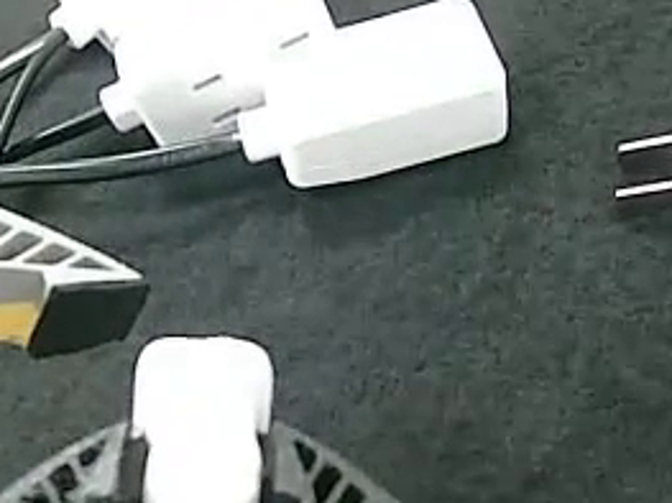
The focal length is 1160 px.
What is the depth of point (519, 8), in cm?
25.7
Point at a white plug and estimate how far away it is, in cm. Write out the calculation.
Pixel: (205, 381)
Edges: (143, 490), (258, 497)
Apparent size = √((258 - 143)² + (497 - 490)²) = 115 px
Physical size ≈ 1.2 cm
Distance = focal length · physical size / apparent size = 1160 · 1.2 / 115 = 12.1 cm
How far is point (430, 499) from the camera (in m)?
0.201
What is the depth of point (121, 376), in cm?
23.5
